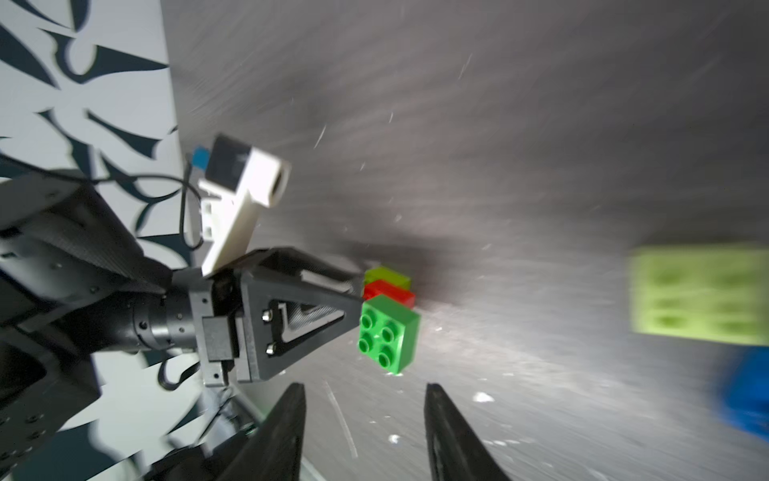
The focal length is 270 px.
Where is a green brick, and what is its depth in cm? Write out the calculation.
Position in the image: (388, 319)
Opposite edges: (360, 329), (416, 338)
Size in the image = sqrt((416 - 360)^2 + (338 - 329)^2) = 57 px
Physical size: about 3.6 cm
Depth = focal length * physical size / size in the image = 270 * 3.6 / 57 = 17.1 cm
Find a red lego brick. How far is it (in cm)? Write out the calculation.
Position in the image: (380, 286)
Opposite edges: (364, 288), (414, 297)
Size in the image = sqrt((414 - 364)^2 + (297 - 288)^2) = 51 px
Physical size: about 3.6 cm
Depth = focal length * physical size / size in the image = 270 * 3.6 / 51 = 19.1 cm
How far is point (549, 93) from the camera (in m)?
0.141
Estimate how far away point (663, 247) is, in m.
0.122
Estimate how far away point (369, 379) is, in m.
0.261
